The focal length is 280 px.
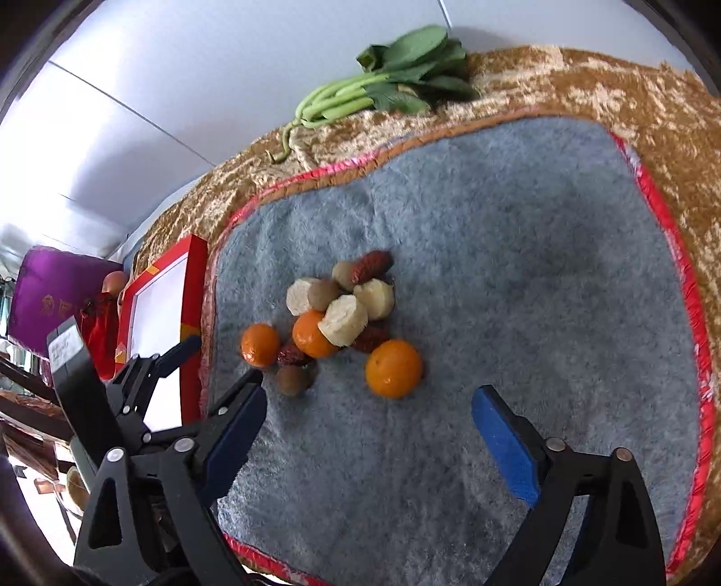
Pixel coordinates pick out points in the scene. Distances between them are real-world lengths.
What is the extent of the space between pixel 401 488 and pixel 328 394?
82 mm

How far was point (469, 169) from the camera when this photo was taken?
0.16m

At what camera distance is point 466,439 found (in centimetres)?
13.3

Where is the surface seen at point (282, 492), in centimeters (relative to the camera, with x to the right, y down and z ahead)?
(-6.9, 14.8, 18.3)

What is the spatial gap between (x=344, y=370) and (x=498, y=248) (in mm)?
130

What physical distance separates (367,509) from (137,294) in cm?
51.0

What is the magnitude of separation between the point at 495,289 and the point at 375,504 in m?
0.15

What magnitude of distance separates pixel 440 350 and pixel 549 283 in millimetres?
79

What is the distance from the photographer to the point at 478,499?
117 mm

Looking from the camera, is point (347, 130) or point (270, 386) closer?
point (270, 386)

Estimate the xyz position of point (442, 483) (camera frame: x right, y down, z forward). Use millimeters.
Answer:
(42, 96, 129)

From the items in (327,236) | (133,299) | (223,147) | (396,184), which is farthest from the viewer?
(133,299)

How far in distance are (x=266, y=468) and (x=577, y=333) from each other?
9.71 inches

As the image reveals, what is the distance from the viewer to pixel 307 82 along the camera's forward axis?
232 mm

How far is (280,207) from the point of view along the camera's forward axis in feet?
0.76

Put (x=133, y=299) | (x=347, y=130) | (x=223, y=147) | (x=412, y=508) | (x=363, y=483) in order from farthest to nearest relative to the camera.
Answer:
1. (x=133, y=299)
2. (x=223, y=147)
3. (x=347, y=130)
4. (x=363, y=483)
5. (x=412, y=508)

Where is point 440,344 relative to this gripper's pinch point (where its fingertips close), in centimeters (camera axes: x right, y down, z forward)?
(4.3, -1.6, 3.3)

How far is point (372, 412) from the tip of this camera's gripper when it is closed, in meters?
0.05

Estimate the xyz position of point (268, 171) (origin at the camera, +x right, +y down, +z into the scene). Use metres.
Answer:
(-0.108, -0.153, 0.264)

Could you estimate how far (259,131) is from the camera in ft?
0.99

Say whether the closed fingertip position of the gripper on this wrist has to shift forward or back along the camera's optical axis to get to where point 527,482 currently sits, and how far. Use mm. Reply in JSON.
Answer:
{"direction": "back", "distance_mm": 72}

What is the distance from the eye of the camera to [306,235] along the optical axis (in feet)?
0.72

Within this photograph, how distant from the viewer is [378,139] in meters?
0.22

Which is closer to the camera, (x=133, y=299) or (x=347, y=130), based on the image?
(x=347, y=130)

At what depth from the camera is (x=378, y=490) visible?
14.4cm

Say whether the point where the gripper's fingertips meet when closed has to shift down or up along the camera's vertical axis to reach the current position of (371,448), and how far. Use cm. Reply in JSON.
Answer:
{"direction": "down", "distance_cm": 4.8}

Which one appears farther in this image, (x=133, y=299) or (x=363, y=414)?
(x=133, y=299)
